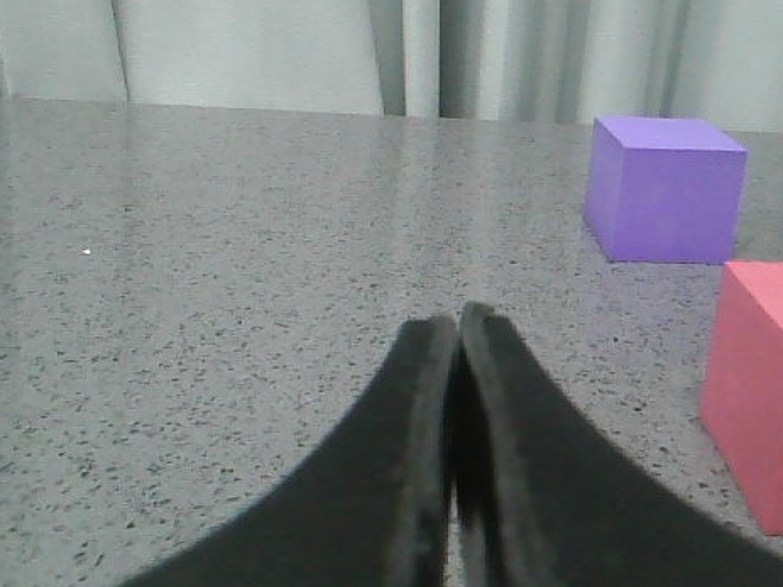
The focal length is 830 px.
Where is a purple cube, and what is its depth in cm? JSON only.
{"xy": [665, 175], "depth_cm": 39.9}
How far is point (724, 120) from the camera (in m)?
0.691
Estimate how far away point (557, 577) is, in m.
0.060
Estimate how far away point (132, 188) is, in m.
0.472
